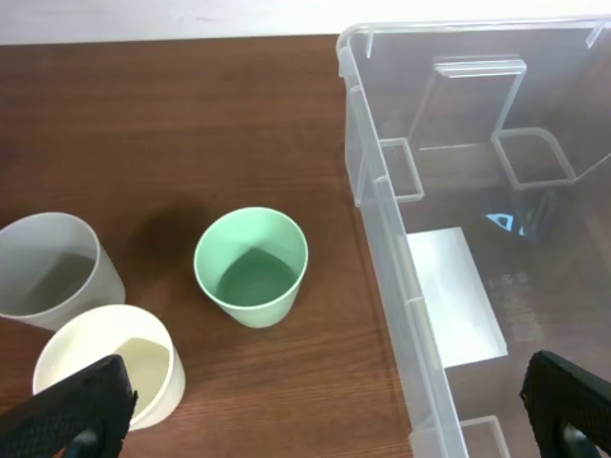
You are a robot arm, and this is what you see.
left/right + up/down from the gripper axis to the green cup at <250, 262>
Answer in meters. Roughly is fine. left: 0.07 m and down: 0.11 m
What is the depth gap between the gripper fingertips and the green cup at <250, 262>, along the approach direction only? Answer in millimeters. 234 mm
